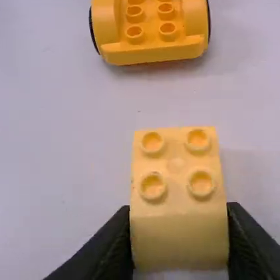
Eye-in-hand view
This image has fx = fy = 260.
(1) Estimate how far from the lens the small yellow block at column 179, row 237 is.
(1) 14.7 centimetres
(2) 8.0 centimetres
Solution: 2
